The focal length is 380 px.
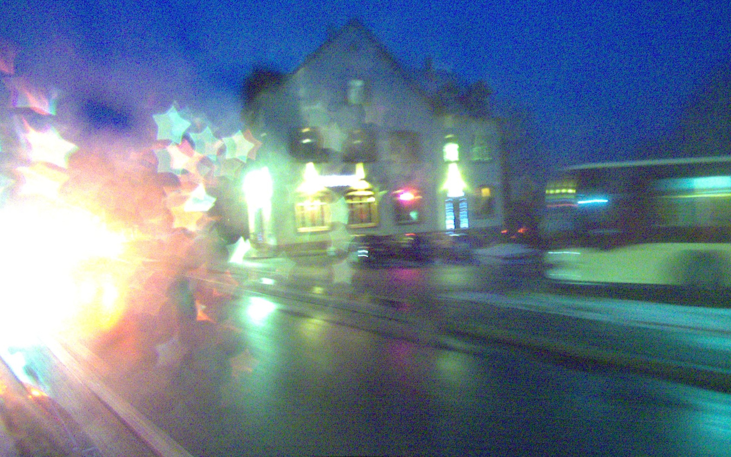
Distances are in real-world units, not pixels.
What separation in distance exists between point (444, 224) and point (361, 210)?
6.98 meters

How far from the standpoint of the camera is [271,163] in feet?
76.1

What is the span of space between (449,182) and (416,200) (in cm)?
344

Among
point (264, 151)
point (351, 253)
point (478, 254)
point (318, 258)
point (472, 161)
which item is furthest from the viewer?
point (472, 161)

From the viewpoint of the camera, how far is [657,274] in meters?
8.07

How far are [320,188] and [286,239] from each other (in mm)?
3856

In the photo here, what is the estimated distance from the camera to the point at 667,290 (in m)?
8.09

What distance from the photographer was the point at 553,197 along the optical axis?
30.8 ft

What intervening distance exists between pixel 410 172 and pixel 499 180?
8507mm

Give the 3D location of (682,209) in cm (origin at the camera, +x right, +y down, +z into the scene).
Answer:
(687, -36, 809)

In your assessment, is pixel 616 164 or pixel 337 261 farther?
pixel 337 261

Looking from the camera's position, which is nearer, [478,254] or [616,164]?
[616,164]

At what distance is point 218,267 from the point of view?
14417 mm

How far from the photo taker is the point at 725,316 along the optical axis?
5460mm

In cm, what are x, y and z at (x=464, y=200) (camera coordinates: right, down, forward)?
(809, -196, 2933)

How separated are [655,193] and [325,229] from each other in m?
18.6

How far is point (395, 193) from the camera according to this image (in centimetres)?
2656

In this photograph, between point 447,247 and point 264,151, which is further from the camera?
point 264,151

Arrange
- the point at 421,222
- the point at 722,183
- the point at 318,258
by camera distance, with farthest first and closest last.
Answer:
the point at 421,222, the point at 318,258, the point at 722,183

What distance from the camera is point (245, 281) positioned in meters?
10.2

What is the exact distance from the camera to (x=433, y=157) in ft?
91.1

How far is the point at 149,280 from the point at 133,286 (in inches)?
54.3

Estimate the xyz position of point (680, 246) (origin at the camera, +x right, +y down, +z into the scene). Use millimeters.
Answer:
(6782, 400, 8023)
